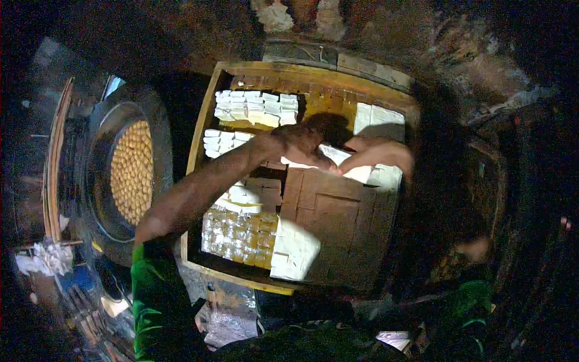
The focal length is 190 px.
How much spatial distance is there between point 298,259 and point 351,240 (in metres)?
0.145

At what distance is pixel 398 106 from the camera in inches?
17.91

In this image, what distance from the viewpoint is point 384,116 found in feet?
1.471

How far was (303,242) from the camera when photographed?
45.6 cm

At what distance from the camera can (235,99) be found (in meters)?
0.431

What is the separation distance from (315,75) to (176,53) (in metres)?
0.805

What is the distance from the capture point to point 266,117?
1.423ft

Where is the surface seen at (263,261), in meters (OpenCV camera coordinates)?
(-0.075, 0.215, 0.475)

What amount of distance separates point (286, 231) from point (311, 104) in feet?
1.109

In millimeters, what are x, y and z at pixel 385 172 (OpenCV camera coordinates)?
(253, -29, 447)

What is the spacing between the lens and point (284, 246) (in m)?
0.458

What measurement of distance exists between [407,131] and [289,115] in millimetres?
342

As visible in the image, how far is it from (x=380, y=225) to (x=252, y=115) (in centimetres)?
43.6

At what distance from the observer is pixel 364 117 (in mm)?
448

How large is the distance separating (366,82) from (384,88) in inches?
2.31

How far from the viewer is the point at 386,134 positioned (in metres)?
0.447

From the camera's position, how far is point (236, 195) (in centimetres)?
43.1

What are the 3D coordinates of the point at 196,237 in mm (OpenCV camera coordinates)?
(-281, 160, 486)
